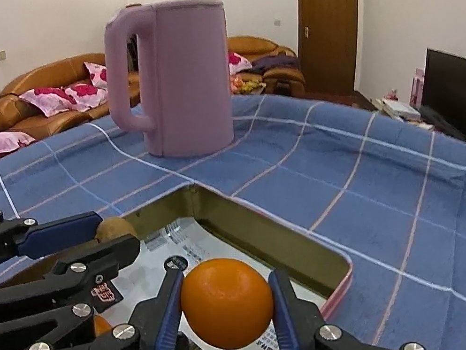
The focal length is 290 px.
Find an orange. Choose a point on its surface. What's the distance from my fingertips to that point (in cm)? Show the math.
Where the fingertips would meet: at (226, 281), depth ≈ 12.9 cm
Orange: at (227, 304), depth ≈ 9.7 cm
Ahead = object depth − fingertip depth = 9.7 − 12.9 = -3.2 cm
Right of the fingertips ≈ 0.0 cm
Down from the fingertips ≈ -0.1 cm
Total distance = √(ahead² + right² + down²) = √((-3.2)² + 0.0² + (-0.1)²) = 3.2 cm
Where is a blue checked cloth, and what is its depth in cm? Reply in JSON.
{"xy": [431, 235], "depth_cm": 23.1}
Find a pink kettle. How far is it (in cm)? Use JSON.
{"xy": [180, 76], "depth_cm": 33.9}
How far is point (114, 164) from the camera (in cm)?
38.1
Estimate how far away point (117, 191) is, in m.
0.32
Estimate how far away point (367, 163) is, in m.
0.32
